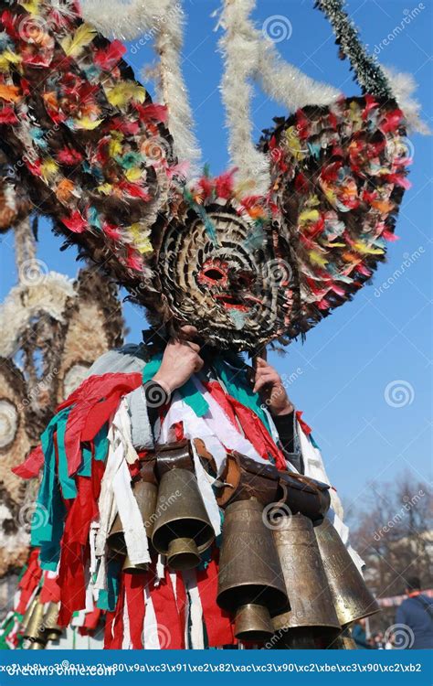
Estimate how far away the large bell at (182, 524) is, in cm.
298.4
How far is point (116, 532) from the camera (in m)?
3.039
